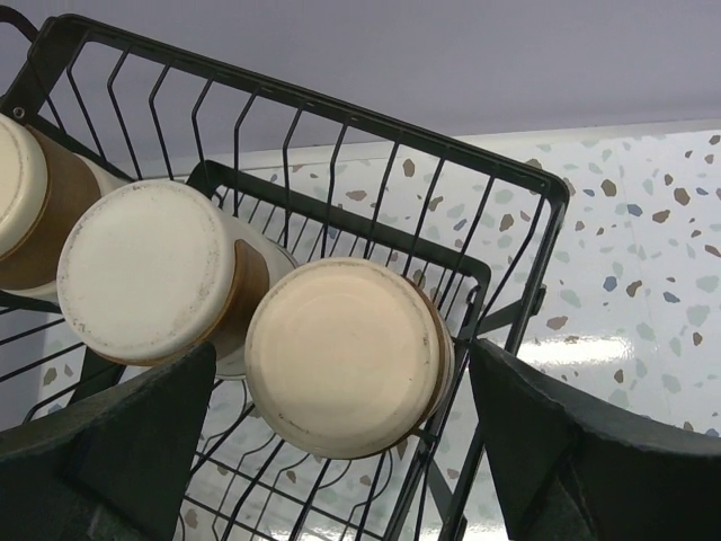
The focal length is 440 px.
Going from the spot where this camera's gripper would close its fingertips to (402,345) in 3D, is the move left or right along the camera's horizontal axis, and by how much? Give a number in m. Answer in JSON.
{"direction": "right", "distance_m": 0.019}

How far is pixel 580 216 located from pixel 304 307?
384 mm

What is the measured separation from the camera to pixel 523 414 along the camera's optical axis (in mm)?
99

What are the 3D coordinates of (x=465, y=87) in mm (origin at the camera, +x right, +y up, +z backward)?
(90, 171, -401)

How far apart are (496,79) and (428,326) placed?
33.2 cm

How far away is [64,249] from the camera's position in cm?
15.5

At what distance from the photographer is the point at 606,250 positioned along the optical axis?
1.406 ft

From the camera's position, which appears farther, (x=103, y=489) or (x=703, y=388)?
(x=703, y=388)

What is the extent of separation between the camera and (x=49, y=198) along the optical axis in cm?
16.9

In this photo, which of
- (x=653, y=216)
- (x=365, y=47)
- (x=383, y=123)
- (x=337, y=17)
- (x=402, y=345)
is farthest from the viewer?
(x=653, y=216)

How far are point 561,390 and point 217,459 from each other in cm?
38.7

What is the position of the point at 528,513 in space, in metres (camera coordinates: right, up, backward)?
(0.036, -0.053, -0.097)

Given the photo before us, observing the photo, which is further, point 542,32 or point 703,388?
point 703,388

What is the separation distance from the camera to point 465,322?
15.83 inches

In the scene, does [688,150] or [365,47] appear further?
[688,150]

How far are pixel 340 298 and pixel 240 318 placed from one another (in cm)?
4.1

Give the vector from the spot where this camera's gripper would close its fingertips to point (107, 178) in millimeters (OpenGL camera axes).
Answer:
(-115, 70, -58)

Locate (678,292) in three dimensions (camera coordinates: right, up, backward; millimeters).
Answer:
(298, -18, -416)

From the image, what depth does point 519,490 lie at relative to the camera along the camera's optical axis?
102 millimetres

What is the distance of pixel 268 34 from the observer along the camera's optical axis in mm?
336

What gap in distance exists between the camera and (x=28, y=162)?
0.162m

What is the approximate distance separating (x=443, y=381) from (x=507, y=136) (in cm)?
39.6

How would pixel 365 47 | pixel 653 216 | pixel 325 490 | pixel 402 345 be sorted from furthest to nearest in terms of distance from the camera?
pixel 653 216, pixel 325 490, pixel 365 47, pixel 402 345

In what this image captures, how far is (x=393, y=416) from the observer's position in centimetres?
13.3

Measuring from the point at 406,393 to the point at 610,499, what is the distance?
0.240 feet

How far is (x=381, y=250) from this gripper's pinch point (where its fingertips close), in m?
0.295

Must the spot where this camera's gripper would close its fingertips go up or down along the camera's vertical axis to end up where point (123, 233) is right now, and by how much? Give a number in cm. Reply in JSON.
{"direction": "up", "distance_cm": 3.8}
